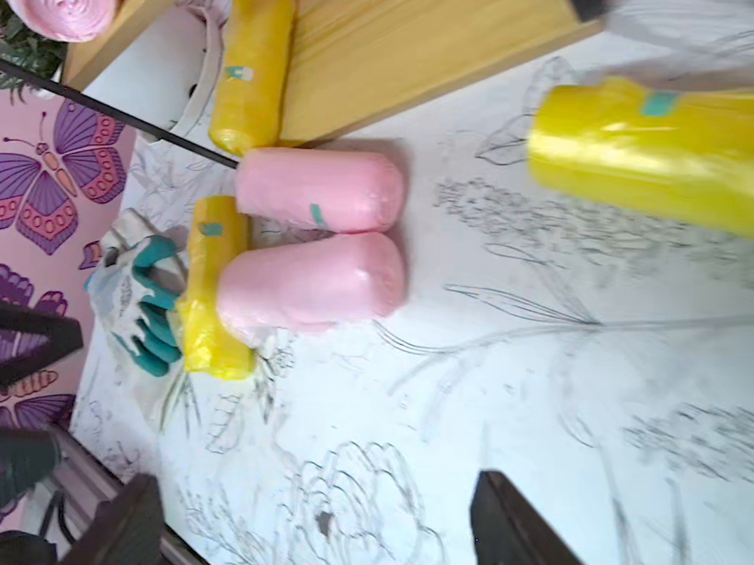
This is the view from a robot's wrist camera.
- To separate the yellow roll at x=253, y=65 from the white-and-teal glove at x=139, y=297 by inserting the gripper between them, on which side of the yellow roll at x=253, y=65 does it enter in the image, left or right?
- left
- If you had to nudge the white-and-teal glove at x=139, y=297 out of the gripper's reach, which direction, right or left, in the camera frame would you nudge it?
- left
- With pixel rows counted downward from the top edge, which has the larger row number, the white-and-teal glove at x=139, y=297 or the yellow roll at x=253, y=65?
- the white-and-teal glove
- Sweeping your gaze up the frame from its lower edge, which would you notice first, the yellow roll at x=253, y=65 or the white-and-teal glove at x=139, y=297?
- the white-and-teal glove
